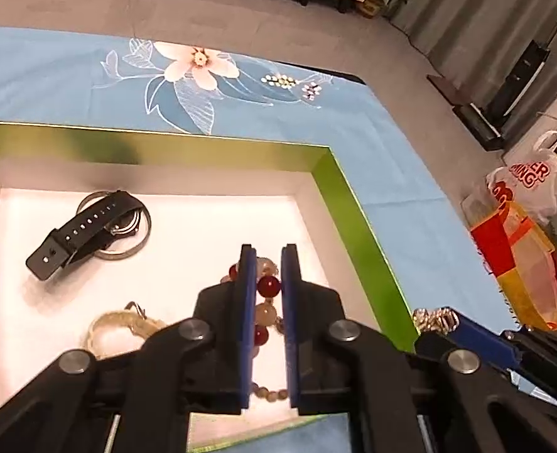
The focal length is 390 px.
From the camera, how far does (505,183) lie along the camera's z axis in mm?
1103

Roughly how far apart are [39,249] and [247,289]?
16.3 cm

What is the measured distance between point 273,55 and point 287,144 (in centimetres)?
130.1

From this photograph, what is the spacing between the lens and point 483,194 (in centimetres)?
121.8

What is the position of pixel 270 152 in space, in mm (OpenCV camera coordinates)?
(-7, -60, 308)

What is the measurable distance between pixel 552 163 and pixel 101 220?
1182mm

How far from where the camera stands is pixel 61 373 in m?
0.067

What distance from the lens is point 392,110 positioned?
1613 mm

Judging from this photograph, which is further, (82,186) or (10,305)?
(82,186)

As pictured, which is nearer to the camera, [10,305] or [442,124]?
[10,305]

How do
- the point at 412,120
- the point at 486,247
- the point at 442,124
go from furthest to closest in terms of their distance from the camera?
the point at 442,124, the point at 412,120, the point at 486,247

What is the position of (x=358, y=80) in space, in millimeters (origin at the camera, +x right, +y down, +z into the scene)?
(136, -241, 607)

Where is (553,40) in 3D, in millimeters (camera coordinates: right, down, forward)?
(1559, -942, 1559)

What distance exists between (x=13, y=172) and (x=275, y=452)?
0.886ft

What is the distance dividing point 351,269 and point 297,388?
24.1cm

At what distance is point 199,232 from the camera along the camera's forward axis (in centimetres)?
31.0

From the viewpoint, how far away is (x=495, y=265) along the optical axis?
69.6 centimetres

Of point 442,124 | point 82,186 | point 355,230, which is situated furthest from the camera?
point 442,124

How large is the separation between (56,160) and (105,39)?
22.5cm

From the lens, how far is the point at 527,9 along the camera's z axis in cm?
163.1

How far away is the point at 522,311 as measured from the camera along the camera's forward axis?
2.181 ft

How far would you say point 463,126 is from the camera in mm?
1897

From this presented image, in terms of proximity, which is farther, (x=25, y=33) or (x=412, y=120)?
(x=412, y=120)
